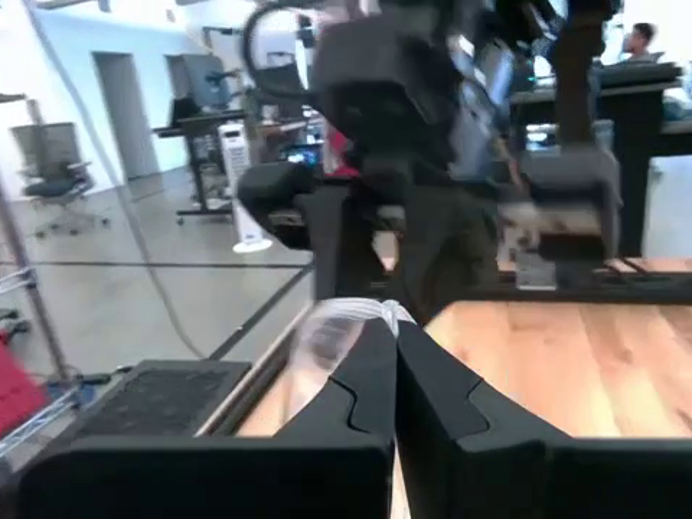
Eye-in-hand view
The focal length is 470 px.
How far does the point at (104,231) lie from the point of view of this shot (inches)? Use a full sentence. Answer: Seen from the camera, the point at (104,231) lies at a depth of 181.2 inches.
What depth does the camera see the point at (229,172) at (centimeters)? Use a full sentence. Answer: Measured from the camera, the point at (229,172) is 339.0 centimeters away.
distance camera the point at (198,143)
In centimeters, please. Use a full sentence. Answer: The camera is separated from the point at (198,143) by 419.1 centimeters.
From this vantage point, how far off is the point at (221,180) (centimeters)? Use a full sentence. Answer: From the viewpoint of this photo, the point at (221,180) is 450.5 centimeters away.
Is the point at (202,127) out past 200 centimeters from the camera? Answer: yes
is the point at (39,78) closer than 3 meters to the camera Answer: no
